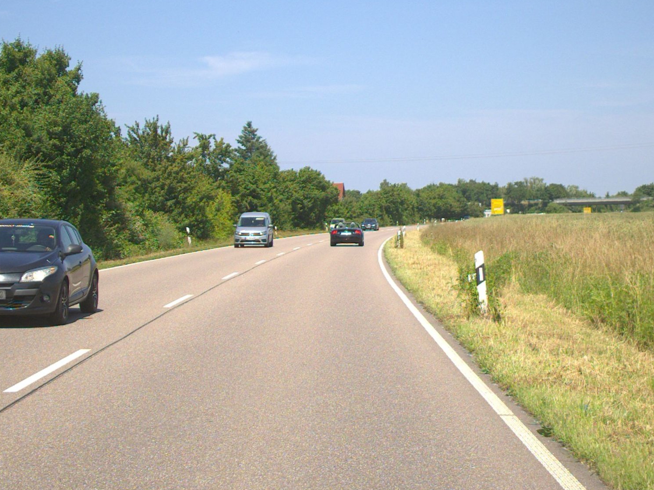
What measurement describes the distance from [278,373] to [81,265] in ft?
25.7

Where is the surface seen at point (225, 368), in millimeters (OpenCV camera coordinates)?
(-987, 1199, 14655)

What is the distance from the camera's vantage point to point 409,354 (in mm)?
16312

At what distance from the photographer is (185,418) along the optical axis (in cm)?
1112

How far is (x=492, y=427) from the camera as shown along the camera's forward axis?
10.8 meters

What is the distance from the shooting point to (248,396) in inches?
492

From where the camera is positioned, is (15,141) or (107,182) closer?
(15,141)

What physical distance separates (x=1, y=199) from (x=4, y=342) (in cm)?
2768

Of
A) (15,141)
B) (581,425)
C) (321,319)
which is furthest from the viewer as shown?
(15,141)

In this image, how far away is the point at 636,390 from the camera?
41.2 ft

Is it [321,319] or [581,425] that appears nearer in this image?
[581,425]

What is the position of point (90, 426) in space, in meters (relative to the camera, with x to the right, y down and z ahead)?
(-1.69, 1.29, 10.72)

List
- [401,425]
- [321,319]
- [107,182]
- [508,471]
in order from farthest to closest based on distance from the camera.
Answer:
[107,182] > [321,319] > [401,425] > [508,471]

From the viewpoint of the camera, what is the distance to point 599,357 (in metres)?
15.4

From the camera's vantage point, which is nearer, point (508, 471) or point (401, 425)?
point (508, 471)

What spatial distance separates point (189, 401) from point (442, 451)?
3.12 m

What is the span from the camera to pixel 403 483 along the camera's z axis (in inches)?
336

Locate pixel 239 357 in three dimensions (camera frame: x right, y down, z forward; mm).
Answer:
(-922, 1182, 15824)

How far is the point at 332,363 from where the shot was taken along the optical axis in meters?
15.3

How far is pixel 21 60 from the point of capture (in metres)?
56.9

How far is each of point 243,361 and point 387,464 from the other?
631 cm

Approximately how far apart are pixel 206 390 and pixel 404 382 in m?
1.87

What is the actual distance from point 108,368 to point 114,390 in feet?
6.15
